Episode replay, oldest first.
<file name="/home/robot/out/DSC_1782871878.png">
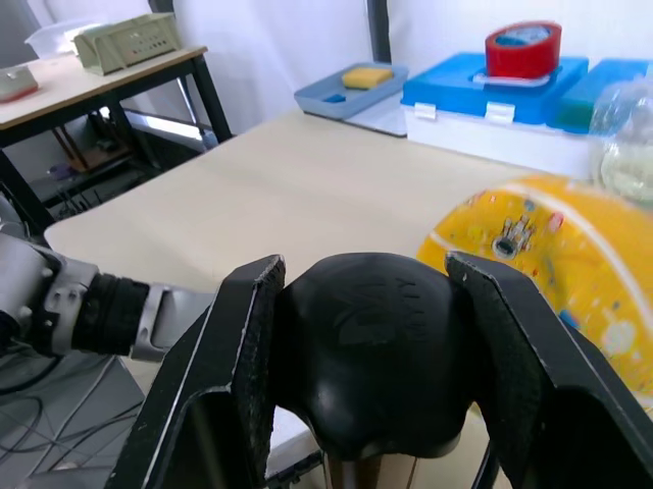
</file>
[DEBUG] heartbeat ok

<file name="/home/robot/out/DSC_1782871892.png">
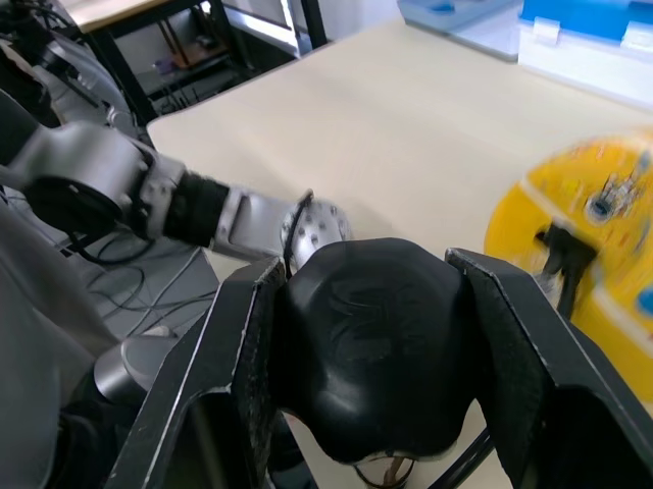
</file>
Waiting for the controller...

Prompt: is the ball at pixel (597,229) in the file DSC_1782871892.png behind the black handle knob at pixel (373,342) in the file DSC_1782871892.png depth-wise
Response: Yes

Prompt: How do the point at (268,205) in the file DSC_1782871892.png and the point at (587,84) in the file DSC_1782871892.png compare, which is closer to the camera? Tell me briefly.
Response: I'd say the point at (268,205) in the file DSC_1782871892.png.

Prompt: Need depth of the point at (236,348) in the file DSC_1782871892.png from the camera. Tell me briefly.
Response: Its depth is about 6.2 centimeters.

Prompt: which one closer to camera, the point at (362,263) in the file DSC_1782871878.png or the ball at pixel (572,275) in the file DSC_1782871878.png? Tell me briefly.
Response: It's the point at (362,263) in the file DSC_1782871878.png.

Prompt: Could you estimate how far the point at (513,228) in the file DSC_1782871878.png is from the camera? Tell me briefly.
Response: Looks like 25.9 centimeters.

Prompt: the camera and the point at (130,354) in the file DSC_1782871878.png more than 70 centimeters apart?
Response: No

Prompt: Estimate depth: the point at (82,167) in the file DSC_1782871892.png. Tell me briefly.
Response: 27.4 centimeters from the camera.

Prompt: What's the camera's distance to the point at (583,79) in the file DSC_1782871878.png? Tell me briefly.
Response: Roughly 50.7 centimeters from the viewpoint.

